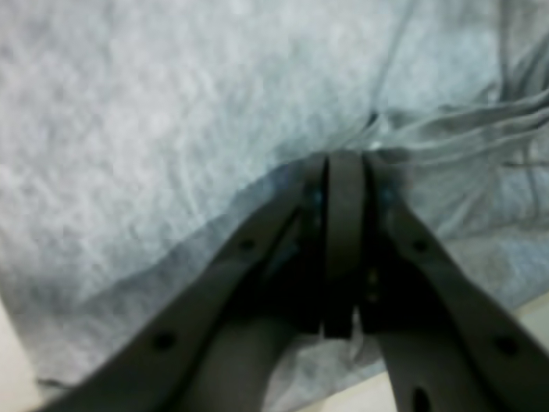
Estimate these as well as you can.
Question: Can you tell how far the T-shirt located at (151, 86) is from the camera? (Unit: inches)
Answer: ~5.4 in.

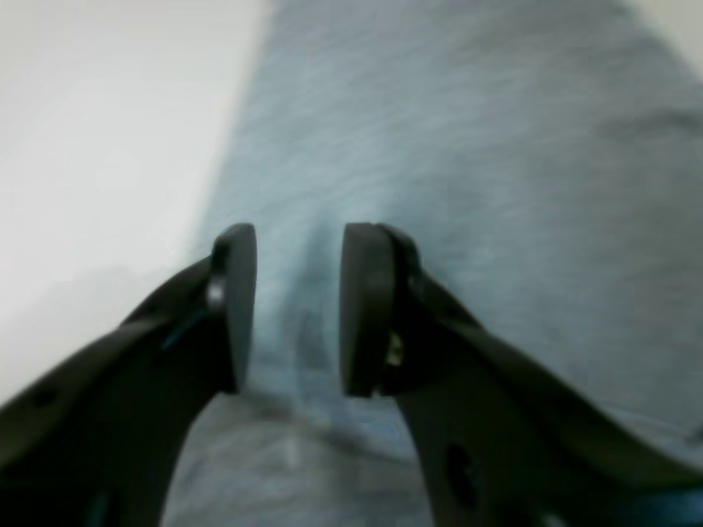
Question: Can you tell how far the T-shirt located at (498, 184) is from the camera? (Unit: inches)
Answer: ~8.5 in.

